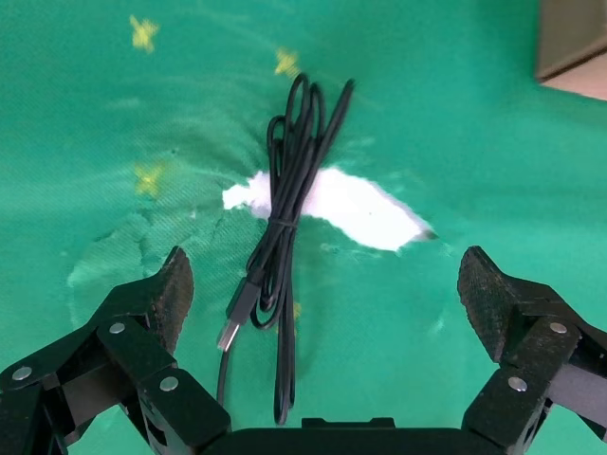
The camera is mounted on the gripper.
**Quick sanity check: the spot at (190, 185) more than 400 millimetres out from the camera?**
no

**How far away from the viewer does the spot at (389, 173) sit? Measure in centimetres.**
approximately 18.6 centimetres

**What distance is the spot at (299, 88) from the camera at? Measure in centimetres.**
approximately 17.2 centimetres

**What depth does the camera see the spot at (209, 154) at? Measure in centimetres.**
approximately 16.4 centimetres

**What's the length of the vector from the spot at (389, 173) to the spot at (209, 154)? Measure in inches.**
approximately 3.1 inches

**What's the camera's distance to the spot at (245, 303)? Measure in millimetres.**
approximately 163 millimetres

